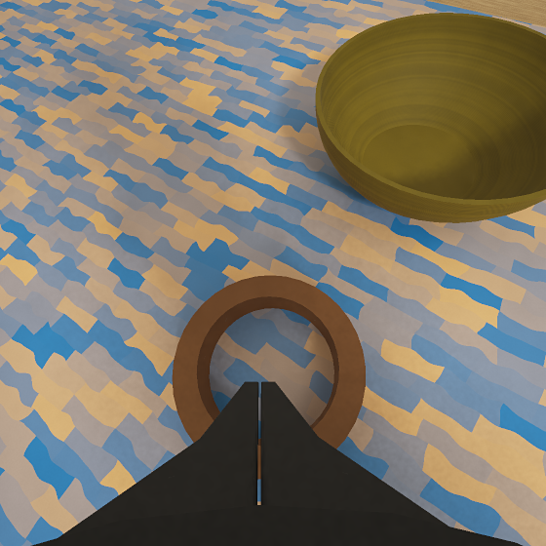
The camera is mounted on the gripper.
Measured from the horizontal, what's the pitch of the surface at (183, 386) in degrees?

0

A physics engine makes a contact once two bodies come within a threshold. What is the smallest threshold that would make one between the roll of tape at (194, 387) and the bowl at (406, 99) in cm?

6

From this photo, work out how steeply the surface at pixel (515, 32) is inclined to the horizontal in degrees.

85

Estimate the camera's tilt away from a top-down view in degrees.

24

